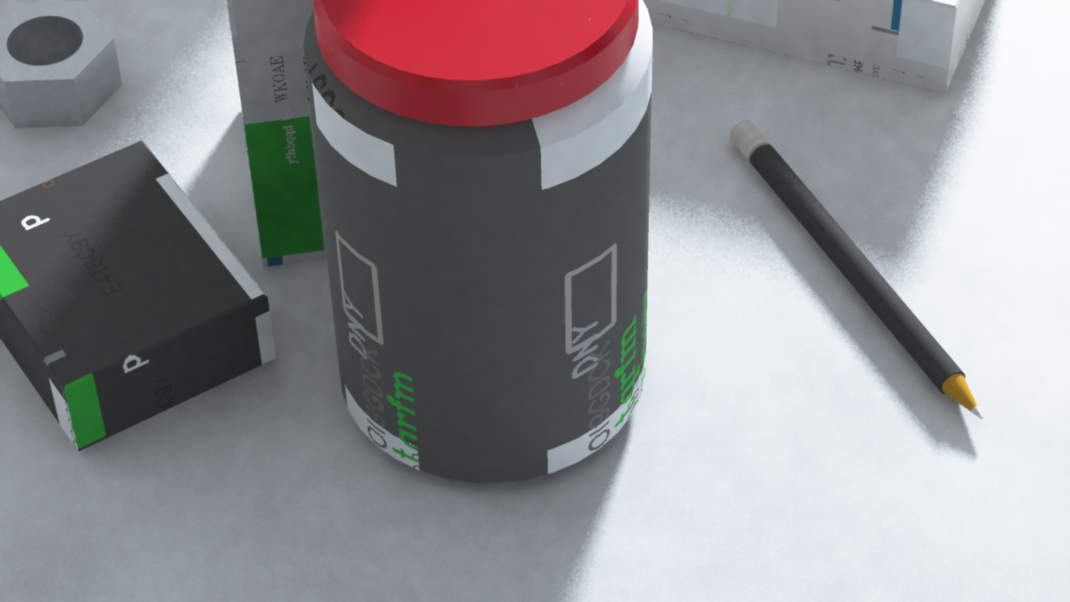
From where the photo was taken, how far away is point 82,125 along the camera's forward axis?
824 millimetres

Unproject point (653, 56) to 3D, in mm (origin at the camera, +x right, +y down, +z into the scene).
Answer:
(39, -81, 842)

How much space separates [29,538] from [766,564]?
0.669 feet

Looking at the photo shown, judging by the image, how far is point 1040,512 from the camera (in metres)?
0.708

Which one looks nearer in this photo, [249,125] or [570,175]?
[570,175]

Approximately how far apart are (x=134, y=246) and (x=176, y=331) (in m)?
0.038

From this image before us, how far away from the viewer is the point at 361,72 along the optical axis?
2.032 feet

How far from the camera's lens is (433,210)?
0.635 m

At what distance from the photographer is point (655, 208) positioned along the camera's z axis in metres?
0.793

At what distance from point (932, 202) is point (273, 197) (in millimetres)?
204

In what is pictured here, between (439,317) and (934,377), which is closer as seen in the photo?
(439,317)

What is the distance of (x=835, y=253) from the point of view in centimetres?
76.9

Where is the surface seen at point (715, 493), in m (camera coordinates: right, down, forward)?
(0.051, 0.054, 0.715)

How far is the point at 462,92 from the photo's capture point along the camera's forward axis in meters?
0.610

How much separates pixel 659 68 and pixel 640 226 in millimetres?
170

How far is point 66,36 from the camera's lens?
83.6 cm

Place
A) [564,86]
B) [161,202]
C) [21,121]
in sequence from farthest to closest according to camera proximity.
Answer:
1. [21,121]
2. [161,202]
3. [564,86]

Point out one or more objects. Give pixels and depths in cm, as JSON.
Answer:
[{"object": "nut", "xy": [71, 72], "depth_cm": 81.1}]
